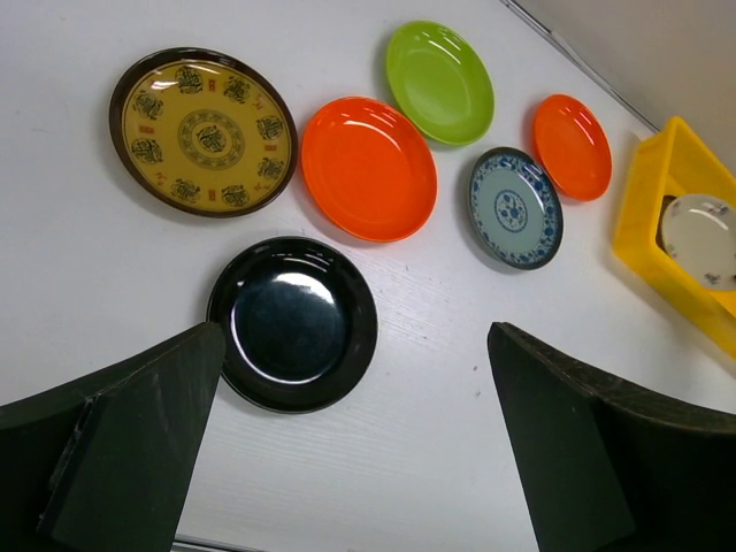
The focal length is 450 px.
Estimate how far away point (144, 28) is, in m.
0.374
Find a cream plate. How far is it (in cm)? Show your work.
Pixel: (698, 221)
Edge pixels: (698, 193), (698, 282)
Size in pixels = 282 - 193 = 89 px
Physical size ~ 13.3 cm
Depth = focal length * physical size / size in pixels = 450 * 13.3 / 89 = 67.2 cm
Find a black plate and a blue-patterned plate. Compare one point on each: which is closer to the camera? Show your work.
Black plate: pixel (292, 305), depth ~ 39.2 cm
Blue-patterned plate: pixel (514, 204), depth ~ 54.5 cm
Depths: 39.2 < 54.5
Closer to the camera: black plate
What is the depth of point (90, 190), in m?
0.337
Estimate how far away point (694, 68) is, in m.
0.651
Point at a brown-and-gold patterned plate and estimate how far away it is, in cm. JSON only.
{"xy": [202, 131], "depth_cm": 38.0}
